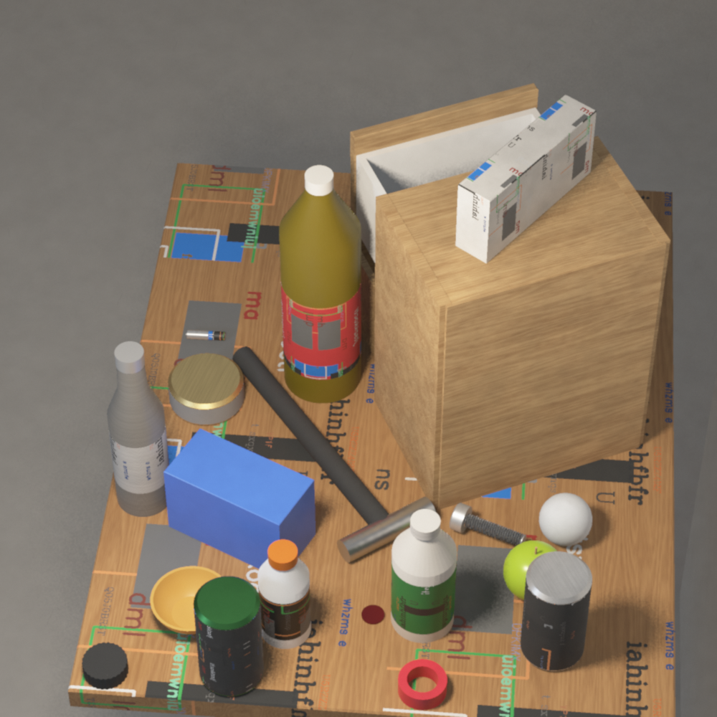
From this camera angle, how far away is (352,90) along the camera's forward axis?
167.82 inches

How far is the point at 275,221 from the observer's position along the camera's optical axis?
2.840 meters

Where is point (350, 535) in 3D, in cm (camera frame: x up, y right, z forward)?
(-18.8, -0.8, 247.9)

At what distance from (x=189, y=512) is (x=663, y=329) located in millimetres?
619

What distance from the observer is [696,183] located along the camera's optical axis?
409.4 cm

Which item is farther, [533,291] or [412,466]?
[412,466]

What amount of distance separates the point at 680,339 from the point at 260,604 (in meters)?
1.615

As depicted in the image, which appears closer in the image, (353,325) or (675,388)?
(353,325)

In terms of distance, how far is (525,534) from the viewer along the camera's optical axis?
248.4 centimetres

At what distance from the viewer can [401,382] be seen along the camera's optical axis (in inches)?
98.86

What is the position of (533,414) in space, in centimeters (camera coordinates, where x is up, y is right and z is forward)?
(-6.0, 18.6, 247.8)

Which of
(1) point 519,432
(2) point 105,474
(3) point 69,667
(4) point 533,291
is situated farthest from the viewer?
(2) point 105,474

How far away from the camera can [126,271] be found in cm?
394.7

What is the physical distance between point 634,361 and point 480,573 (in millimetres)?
278

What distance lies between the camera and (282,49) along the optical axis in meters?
4.341

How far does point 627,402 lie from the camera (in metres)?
2.527

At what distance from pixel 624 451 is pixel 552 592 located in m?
0.327
